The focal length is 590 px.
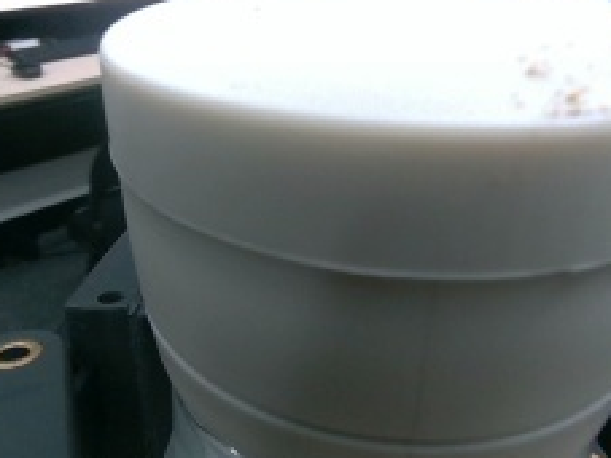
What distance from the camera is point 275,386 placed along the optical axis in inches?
2.37

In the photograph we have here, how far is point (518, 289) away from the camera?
5.1 centimetres

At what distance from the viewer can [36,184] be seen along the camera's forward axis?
2.06 meters

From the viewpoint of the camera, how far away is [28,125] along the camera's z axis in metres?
2.26

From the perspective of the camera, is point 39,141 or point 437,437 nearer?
point 437,437

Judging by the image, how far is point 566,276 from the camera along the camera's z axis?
0.05 meters

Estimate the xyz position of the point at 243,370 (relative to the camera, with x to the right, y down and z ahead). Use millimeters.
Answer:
(-6, 15, 61)

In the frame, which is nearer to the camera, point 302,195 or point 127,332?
point 302,195

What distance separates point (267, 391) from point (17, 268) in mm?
2403

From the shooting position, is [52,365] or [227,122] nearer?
[227,122]

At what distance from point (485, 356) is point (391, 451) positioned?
0.01 meters

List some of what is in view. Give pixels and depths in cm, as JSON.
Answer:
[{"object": "jar", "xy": [418, 227], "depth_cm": 4.8}]

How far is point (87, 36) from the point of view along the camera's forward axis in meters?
2.26

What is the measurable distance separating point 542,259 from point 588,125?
0.038ft

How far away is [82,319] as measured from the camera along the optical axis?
8.0 centimetres

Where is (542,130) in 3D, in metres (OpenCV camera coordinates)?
(0.018, -0.008, 0.045)

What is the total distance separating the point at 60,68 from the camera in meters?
1.94

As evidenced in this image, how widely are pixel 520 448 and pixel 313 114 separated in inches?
1.71
